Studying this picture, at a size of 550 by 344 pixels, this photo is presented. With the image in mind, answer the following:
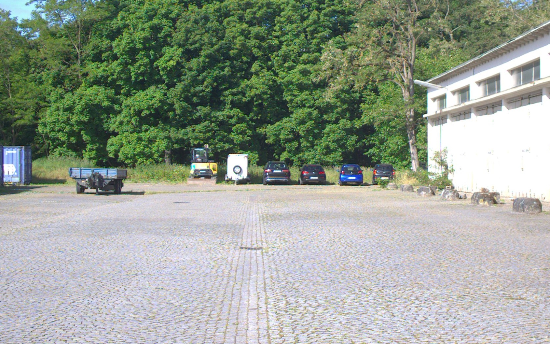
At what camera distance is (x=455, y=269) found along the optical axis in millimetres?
15458

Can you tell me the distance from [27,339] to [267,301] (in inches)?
145

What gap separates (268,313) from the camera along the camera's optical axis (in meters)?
11.7

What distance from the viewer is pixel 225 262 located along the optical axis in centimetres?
1797

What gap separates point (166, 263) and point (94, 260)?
1318 mm

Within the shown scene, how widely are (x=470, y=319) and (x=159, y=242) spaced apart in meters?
12.1

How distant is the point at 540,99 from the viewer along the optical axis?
38.7 metres

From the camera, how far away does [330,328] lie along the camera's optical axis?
10366 mm

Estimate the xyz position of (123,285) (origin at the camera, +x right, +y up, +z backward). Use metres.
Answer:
(-1.92, -1.43, -14.12)

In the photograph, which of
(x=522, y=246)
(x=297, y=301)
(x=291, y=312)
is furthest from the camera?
(x=522, y=246)

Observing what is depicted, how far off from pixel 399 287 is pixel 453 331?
145 inches

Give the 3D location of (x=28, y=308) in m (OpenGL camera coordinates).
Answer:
(-2.66, -1.47, -12.00)

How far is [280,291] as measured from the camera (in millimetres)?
13729

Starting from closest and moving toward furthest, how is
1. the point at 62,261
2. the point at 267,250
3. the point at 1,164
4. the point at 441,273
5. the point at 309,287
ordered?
the point at 309,287 < the point at 441,273 < the point at 62,261 < the point at 267,250 < the point at 1,164

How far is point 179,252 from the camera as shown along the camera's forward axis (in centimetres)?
2003

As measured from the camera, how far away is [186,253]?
65.6 feet

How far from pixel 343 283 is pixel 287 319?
128 inches

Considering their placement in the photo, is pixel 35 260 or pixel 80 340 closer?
pixel 80 340

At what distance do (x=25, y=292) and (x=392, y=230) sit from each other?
12.5 metres

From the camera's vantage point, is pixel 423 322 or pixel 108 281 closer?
pixel 423 322

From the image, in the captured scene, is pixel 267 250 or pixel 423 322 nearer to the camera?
pixel 423 322

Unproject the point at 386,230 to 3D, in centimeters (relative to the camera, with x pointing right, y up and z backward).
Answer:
(244, -127, -2443)

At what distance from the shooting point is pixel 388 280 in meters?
14.5
